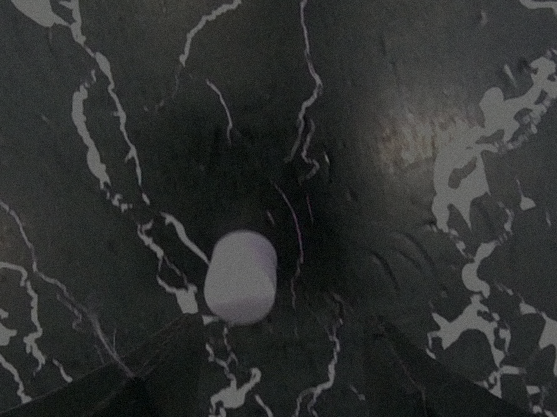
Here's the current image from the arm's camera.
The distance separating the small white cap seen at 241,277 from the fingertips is 1.7 cm.
